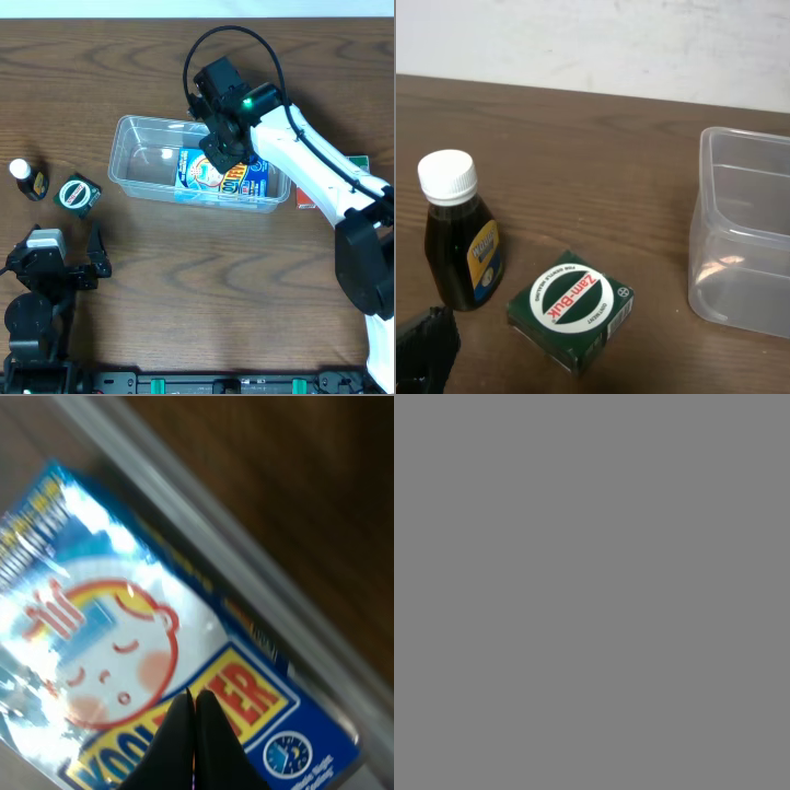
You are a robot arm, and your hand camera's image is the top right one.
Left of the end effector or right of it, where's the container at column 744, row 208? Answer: right
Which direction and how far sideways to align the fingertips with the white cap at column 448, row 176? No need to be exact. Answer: left 4 in
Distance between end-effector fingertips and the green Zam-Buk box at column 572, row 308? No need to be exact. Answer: 6 in
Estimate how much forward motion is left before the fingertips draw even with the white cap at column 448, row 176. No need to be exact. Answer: 4 in
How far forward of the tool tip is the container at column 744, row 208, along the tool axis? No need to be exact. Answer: 9 in
